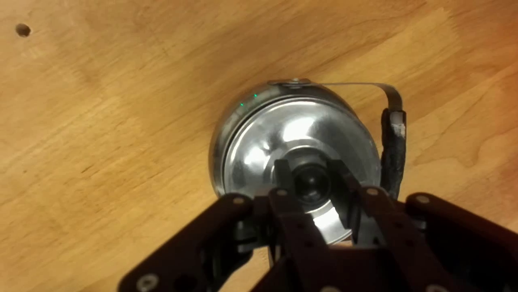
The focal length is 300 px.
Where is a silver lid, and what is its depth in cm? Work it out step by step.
Position in the image: (296, 125)
Edges: (212, 145), (367, 130)
Span in the image = sqrt((367 - 212)**2 + (145 - 130)**2) = 156 px
Actual span ~ 9.4 cm
Distance = focal length * actual span / span in the image = 300 * 9.4 / 156 = 18.1 cm
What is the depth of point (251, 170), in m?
0.178
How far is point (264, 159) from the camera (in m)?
0.176
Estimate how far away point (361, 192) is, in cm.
13.2
